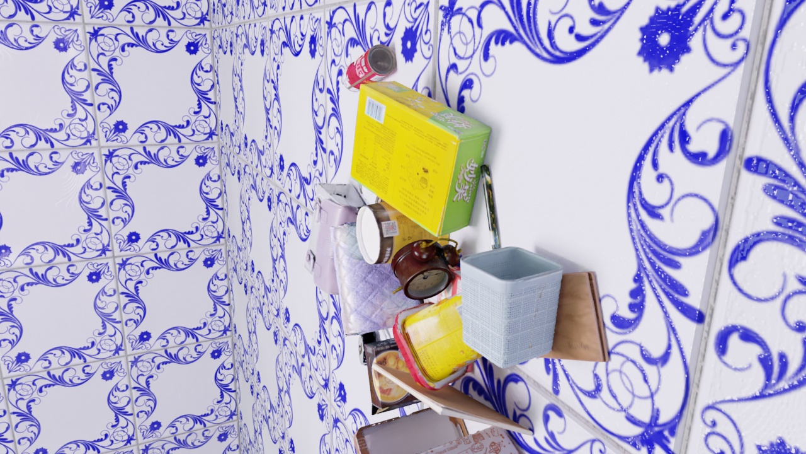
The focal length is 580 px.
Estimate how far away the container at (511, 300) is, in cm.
66.8
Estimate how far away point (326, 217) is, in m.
1.152
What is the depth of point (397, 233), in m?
0.863
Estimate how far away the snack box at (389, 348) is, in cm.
97.4
